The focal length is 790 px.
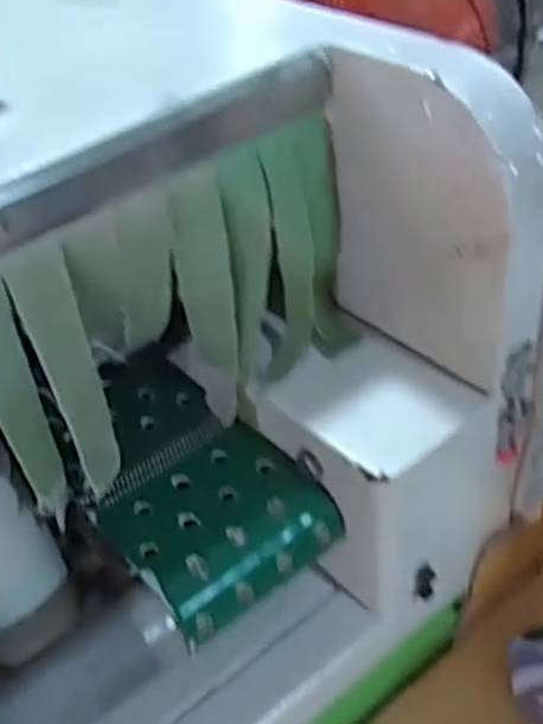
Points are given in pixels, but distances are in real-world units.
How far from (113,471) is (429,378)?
9.03 inches

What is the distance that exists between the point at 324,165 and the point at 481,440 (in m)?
0.216

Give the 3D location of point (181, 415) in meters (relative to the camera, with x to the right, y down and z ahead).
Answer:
(-0.073, 0.044, 0.632)

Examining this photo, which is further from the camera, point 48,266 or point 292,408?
point 292,408

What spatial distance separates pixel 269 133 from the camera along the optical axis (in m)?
0.497

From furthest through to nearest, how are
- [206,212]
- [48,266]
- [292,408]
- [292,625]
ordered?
[292,625]
[292,408]
[206,212]
[48,266]

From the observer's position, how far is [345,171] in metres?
0.549

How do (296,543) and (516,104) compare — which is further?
(296,543)

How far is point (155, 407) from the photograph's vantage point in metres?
0.641

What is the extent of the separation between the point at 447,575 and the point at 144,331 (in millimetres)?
302

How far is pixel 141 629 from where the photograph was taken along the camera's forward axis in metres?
0.492

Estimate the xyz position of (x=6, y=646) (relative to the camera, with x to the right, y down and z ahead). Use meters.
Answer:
(-0.212, 0.227, 0.605)

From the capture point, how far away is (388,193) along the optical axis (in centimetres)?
53.0

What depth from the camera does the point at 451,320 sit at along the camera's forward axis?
53.4cm

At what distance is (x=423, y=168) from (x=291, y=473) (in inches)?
8.77

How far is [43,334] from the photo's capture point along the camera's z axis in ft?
1.493

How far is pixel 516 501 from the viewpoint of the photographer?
2.146ft

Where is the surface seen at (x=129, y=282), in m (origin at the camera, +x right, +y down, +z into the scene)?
(-0.090, -0.049, 0.503)

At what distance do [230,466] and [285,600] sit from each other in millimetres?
125

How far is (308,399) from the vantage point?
0.550 metres

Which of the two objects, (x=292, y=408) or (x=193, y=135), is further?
(x=292, y=408)

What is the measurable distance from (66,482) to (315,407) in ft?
0.586

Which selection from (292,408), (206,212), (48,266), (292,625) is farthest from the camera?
(292,625)
